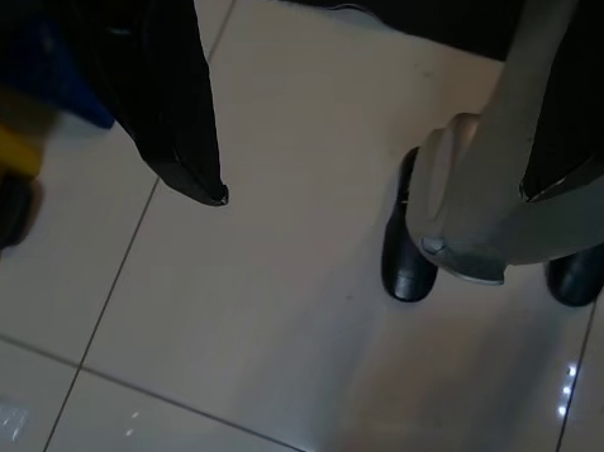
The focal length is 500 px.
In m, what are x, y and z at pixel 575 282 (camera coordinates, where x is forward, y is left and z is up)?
(0.578, -0.329, -0.068)

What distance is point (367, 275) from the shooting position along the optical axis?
24.23 inches

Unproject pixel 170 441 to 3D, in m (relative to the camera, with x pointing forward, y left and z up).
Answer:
(0.598, 0.159, -0.260)

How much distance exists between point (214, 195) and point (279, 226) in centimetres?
52.3

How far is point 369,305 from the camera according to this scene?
23.98 inches

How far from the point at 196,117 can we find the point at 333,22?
0.627 metres

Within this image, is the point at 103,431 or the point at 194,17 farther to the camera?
the point at 103,431

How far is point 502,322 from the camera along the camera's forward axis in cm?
59.2

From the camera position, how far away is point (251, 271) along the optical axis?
62.9 centimetres

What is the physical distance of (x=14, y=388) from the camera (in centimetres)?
62.2

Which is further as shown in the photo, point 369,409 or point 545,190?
point 369,409

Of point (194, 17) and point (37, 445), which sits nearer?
point (194, 17)

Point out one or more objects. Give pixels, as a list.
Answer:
- floor tiles (245, 360)

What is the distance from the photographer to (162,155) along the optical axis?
88 millimetres

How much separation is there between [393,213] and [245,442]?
13.08 inches

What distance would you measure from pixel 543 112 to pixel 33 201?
69.6cm

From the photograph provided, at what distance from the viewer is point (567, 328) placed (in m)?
0.584

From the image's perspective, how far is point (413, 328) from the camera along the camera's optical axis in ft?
1.967
